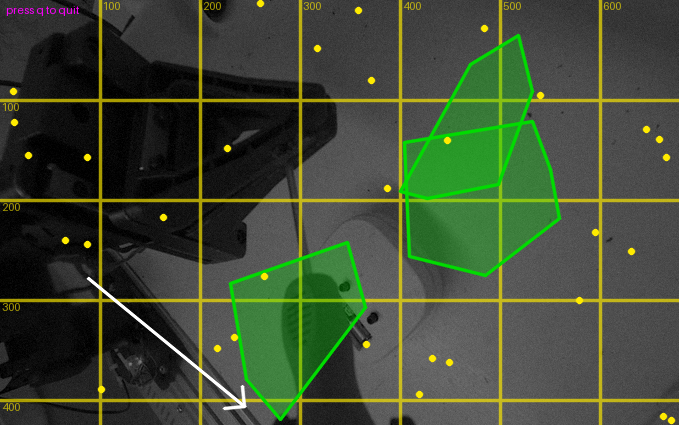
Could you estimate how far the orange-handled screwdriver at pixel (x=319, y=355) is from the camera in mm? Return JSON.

{"estimate_mm": 81}

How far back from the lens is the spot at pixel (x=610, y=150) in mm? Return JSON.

{"estimate_mm": 215}

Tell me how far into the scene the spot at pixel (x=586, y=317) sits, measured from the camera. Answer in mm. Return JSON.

{"estimate_mm": 223}

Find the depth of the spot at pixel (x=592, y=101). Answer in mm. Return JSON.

{"estimate_mm": 218}

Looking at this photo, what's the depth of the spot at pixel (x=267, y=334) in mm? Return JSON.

{"estimate_mm": 359}

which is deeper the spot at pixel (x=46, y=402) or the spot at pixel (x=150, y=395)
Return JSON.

{"estimate": "spot at pixel (x=46, y=402)"}

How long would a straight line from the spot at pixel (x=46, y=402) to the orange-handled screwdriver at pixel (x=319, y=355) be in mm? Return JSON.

{"estimate_mm": 828}

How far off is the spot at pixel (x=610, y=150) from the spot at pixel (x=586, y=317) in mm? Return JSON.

{"estimate_mm": 96}

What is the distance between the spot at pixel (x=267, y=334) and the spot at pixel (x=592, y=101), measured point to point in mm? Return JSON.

{"estimate_mm": 319}

